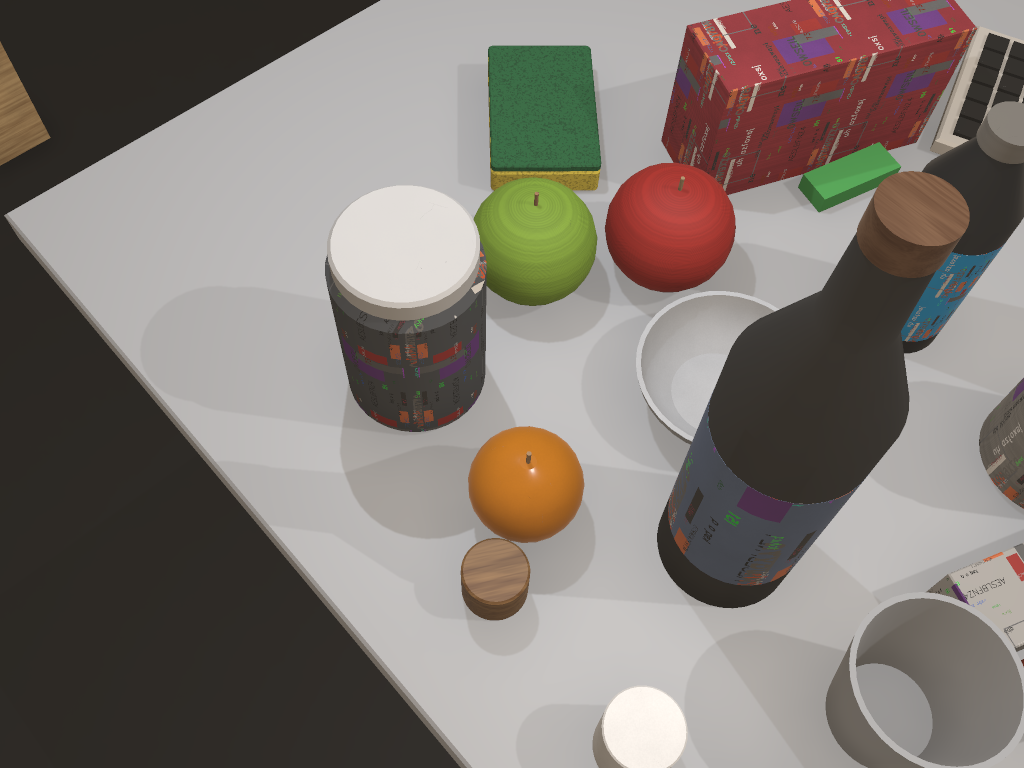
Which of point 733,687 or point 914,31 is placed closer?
point 733,687

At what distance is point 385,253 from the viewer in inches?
20.14

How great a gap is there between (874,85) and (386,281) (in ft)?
1.192

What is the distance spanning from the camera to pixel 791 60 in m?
0.628

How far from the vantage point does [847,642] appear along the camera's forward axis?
1.839 ft

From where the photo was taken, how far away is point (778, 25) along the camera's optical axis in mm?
643

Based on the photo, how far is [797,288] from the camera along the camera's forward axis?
67.4 centimetres

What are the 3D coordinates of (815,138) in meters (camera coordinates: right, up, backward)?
(0.204, 0.165, -0.689)

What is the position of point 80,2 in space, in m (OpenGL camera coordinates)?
(-0.777, 0.687, -1.847)

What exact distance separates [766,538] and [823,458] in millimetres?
83

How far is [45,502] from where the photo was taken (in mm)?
1380

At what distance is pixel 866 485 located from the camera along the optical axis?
60.7 centimetres

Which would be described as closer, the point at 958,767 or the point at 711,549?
the point at 958,767

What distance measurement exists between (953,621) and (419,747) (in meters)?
0.872

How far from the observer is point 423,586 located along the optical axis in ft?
1.867

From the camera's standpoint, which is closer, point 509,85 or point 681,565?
point 681,565

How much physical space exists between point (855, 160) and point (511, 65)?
9.82 inches
